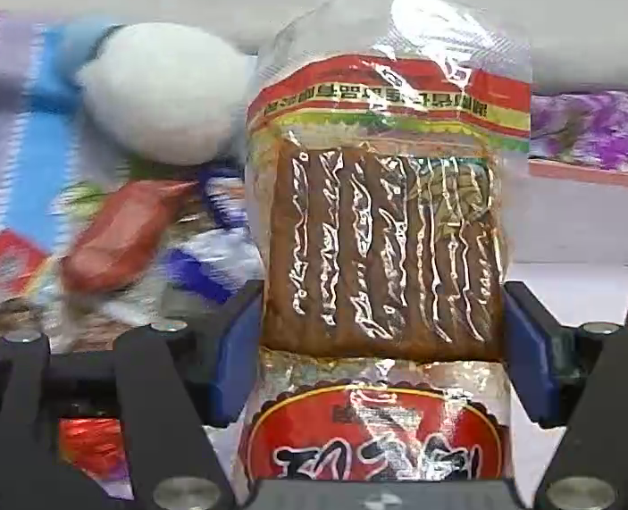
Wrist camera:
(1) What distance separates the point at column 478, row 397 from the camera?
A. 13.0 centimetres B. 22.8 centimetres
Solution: A
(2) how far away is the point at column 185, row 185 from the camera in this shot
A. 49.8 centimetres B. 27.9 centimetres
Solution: A
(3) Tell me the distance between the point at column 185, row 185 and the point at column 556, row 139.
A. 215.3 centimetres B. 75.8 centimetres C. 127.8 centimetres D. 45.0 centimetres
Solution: D
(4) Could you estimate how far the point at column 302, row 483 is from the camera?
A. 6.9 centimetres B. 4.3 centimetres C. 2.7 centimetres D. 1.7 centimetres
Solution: A
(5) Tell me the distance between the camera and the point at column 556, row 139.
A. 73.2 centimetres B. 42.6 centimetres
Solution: A
